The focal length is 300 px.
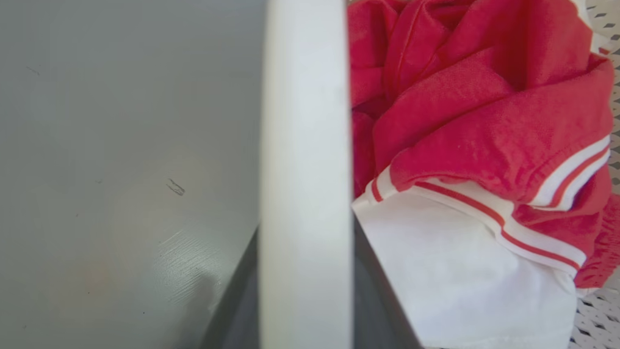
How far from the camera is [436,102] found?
0.439 feet

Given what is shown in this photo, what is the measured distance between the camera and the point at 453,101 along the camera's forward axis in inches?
5.14

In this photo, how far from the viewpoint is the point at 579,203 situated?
0.129 metres

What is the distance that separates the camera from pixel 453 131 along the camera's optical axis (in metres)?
0.121

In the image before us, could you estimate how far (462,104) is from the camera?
0.423ft

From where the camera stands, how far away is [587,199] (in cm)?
12.8

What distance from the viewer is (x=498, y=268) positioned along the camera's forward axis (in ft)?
0.474

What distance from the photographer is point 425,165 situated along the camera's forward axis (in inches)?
4.84

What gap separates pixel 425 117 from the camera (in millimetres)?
136

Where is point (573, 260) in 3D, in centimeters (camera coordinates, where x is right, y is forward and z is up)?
(12.6, 14.1, -4.1)
